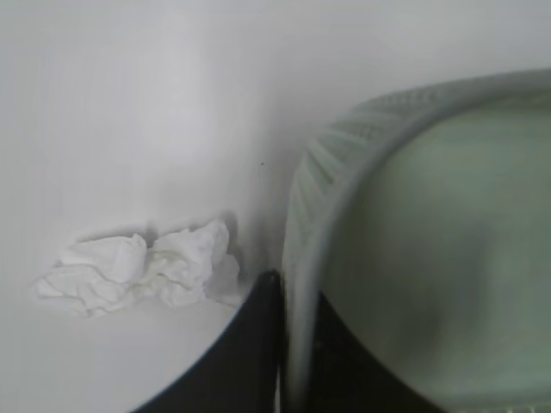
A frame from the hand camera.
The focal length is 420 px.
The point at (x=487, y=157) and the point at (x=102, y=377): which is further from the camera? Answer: the point at (x=102, y=377)
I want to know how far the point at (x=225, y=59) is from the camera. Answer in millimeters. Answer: 199 mm
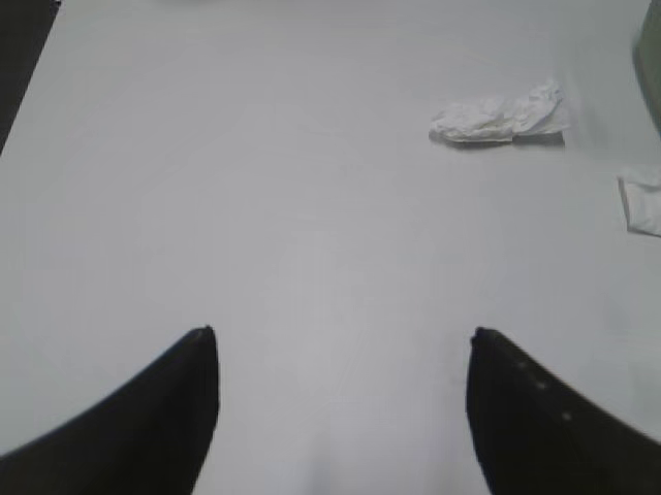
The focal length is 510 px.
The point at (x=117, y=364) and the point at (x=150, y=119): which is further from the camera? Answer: the point at (x=150, y=119)
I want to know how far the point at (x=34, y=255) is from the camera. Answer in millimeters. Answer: 364 mm
